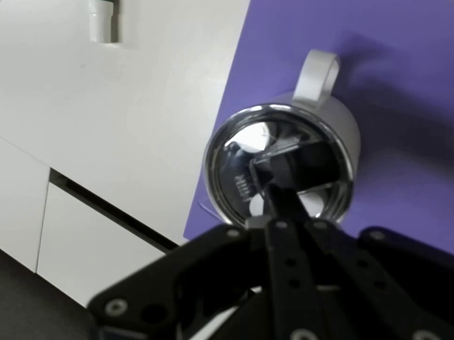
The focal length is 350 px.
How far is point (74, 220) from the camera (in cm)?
42.9
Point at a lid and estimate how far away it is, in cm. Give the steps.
Pixel: (273, 145)
Opposite edges: (204, 167), (349, 159)
Size in the image = sqrt((349 - 204)^2 + (167 - 159)^2) = 145 px
True size ≈ 8.3 cm
Depth = focal length * true size / size in the image = 350 * 8.3 / 145 = 20.0 cm
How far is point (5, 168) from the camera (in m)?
0.450
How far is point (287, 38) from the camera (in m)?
0.269
